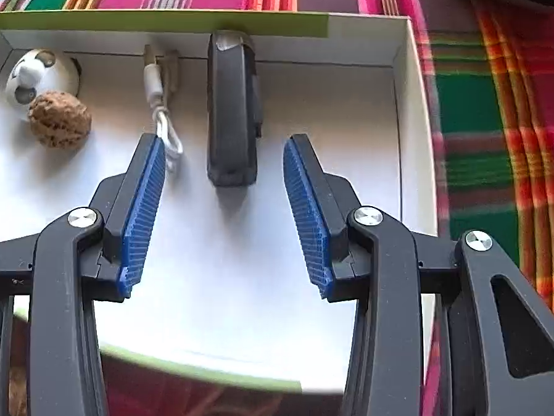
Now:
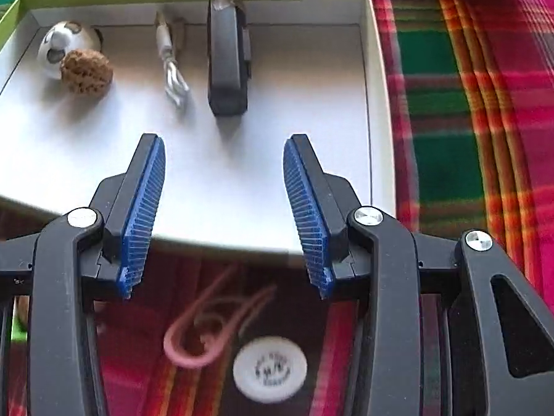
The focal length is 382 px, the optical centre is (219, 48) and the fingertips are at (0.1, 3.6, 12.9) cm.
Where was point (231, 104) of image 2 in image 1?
[235, 179]
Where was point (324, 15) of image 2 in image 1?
[351, 54]
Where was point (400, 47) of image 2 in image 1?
[439, 95]
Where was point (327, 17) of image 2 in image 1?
[355, 57]
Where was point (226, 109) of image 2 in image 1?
[229, 182]
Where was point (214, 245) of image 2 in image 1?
[207, 366]
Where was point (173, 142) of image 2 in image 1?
[165, 215]
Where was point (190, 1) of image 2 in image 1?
[187, 33]
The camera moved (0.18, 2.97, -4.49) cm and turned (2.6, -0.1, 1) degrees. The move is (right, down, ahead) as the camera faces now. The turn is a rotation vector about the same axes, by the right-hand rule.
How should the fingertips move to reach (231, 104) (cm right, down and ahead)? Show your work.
In image 1: (235, 179)
Lens distortion: small
With the camera's turn undone = (235, 179) rotated by (-2.6, 0.1, -1) degrees = (238, 198)
Parallax in y = 198 - 104 = 94 px
Pixels from centre = 198 - 48 = 150 px
Depth = (focal length × move down - pixels from centre × move ahead) / parallax = (382 × 2.97 - 150 × (-4.49)) / 94 = (1134.54 - (-673.5)) / 94 = 1808.04 / 94 = 19.2 cm
Right of the camera = (x - centre x) × depth / focal length = (231 - 219) × 19.2 / 382 = 0.6 cm
Down from the camera = (y - centre y) × depth / focal length = (104 - 48) × 19.2 / 382 = 2.8 cm
From the fingertips = (right, down, depth) - fingertips = (0.6, 2.8, 19.2) - (0.1, 3.6, 12.9) = (0.5, -0.8, 6.3) cm
Between the fingers? no
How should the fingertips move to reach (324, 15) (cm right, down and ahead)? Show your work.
In image 1: (351, 54)
Lens distortion: small
With the camera's turn undone = (351, 54) rotated by (-2.6, 0.1, -1) degrees = (352, 69)
Parallax in y = 69 - 15 = 54 px
Pixels from centre = 69 - 48 = 21 px
Depth = (focal length × move down - pixels from centre × move ahead) / parallax = (382 × 2.97 - 21 × (-4.49)) / 54 = (1134.54 - (-94.29)) / 54 = 1228.83 / 54 = 22.8 cm
Right of the camera ≈ 6.5 cm
Down from the camera ≈ -2.0 cm
From the fingertips = (right, down, depth) - fingertips = (6.5, -2.0, 22.8) - (0.1, 3.6, 12.9) = (6.4, -5.6, 9.9) cm
Between the fingers? no
